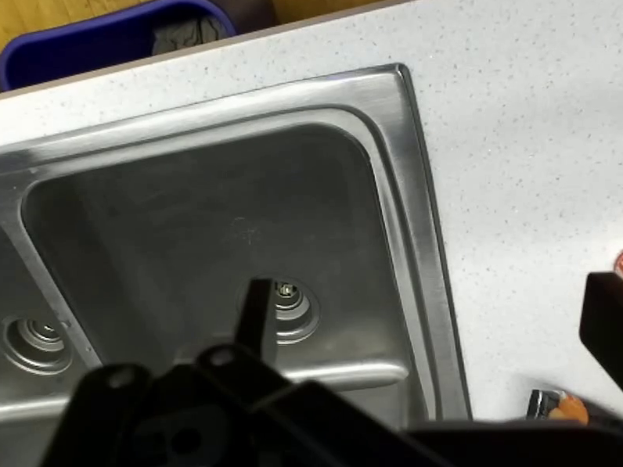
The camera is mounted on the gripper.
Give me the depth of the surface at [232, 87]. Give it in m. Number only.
0.481

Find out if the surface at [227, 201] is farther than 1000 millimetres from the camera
no

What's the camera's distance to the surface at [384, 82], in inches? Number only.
18.2

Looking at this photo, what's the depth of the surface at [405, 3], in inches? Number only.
17.0

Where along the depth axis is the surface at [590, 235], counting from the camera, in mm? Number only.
515

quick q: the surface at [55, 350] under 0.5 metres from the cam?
no

